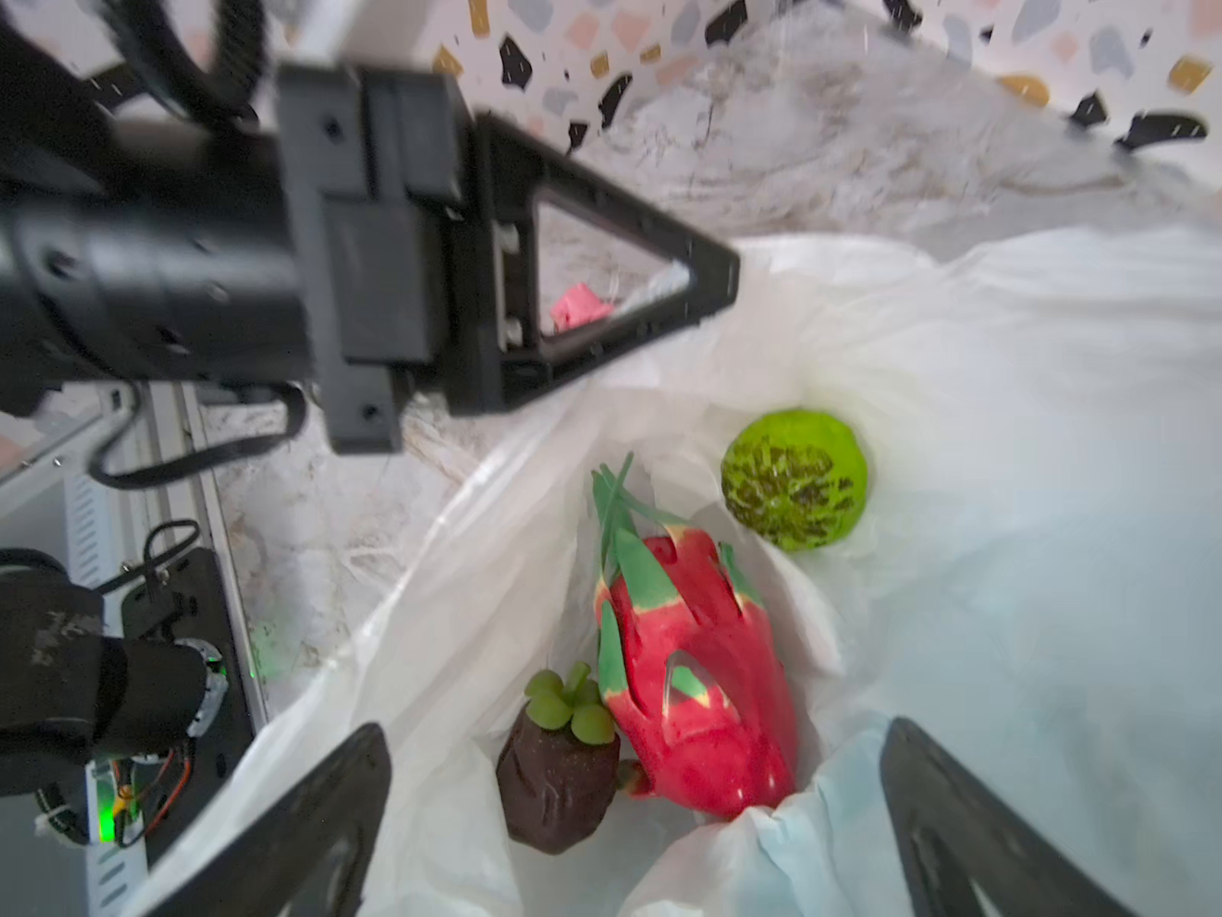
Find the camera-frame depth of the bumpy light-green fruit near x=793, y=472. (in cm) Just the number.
26.6

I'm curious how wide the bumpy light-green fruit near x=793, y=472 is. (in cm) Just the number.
7.4

